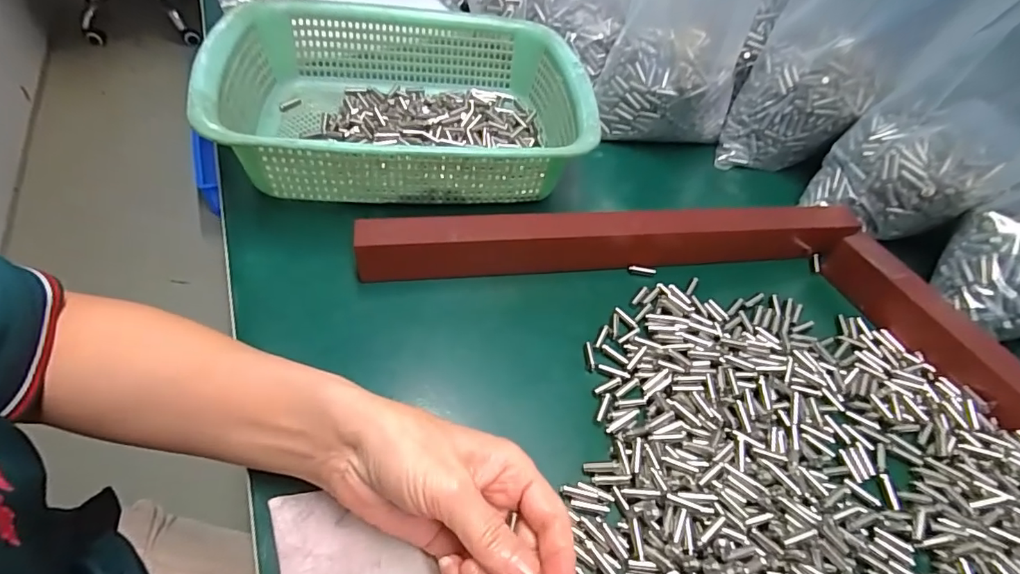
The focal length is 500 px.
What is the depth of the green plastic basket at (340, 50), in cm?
44.1
